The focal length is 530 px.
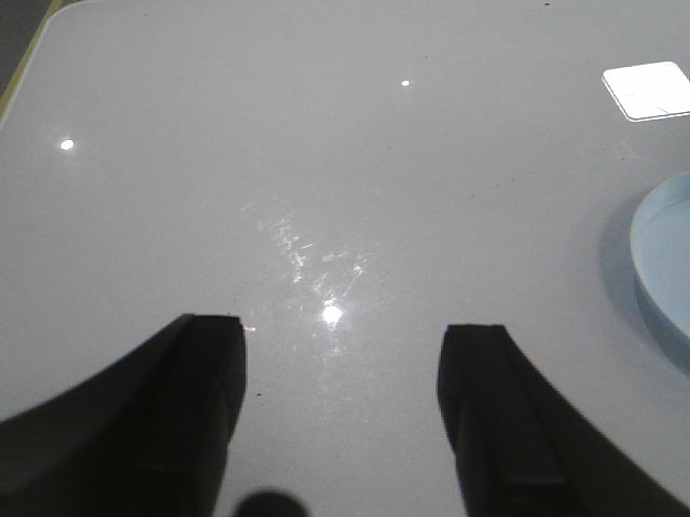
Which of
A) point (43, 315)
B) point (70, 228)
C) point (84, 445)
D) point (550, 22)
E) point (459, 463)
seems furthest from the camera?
point (550, 22)

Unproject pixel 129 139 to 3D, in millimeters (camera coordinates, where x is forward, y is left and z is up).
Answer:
(540, 219, 97)

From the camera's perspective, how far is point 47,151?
1.776ft

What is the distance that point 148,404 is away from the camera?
85 millimetres

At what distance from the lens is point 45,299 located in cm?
42.5

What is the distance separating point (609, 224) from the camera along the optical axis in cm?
41.4

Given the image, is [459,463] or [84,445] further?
[459,463]

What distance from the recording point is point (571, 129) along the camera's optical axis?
0.483 metres

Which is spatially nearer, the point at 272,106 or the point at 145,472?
the point at 145,472

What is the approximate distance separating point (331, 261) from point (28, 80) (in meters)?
0.464

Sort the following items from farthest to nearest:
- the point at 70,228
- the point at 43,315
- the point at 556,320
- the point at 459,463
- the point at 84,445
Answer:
the point at 70,228 → the point at 43,315 → the point at 556,320 → the point at 459,463 → the point at 84,445

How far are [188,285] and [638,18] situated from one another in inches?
21.37

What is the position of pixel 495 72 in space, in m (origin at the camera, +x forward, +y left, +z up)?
(0.545, -0.153, 0.166)

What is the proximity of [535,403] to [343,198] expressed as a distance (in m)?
0.379

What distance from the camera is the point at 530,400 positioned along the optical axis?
0.088m

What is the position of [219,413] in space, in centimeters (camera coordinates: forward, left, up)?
(9.3, 2.2, -3.1)

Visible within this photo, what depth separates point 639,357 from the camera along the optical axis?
0.347 metres

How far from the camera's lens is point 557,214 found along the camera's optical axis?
0.425m

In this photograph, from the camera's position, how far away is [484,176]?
0.459m

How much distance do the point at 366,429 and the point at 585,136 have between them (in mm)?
323

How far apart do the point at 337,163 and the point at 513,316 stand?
0.210 metres

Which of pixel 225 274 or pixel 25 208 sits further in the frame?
pixel 25 208

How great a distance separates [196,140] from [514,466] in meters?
0.501
